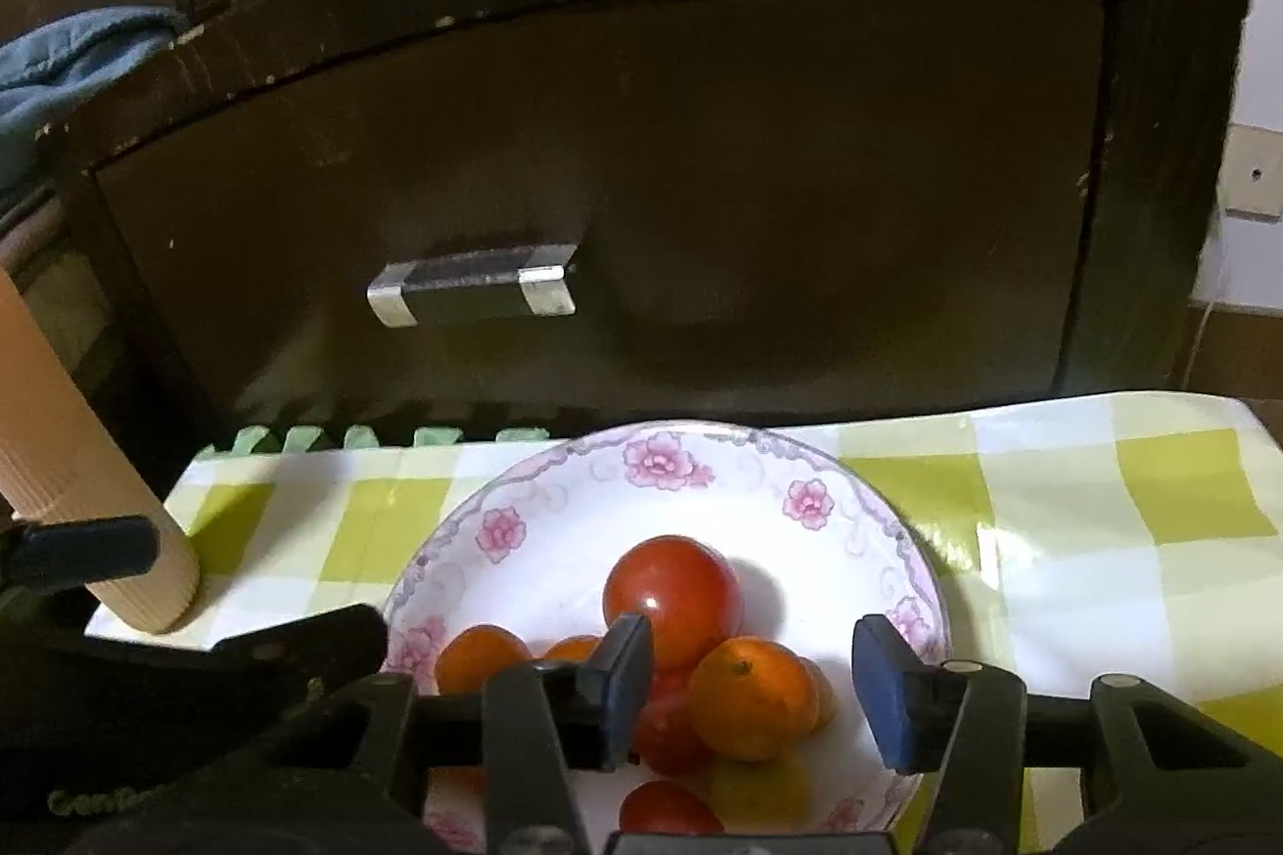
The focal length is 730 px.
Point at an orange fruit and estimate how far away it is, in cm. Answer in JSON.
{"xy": [752, 694], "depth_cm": 17.3}
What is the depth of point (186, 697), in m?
0.089
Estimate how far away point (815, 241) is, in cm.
24.4
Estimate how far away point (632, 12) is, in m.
0.191
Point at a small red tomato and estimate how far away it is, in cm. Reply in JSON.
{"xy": [654, 808], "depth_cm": 17.6}
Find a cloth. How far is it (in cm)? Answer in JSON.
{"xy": [1148, 534], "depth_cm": 23.4}
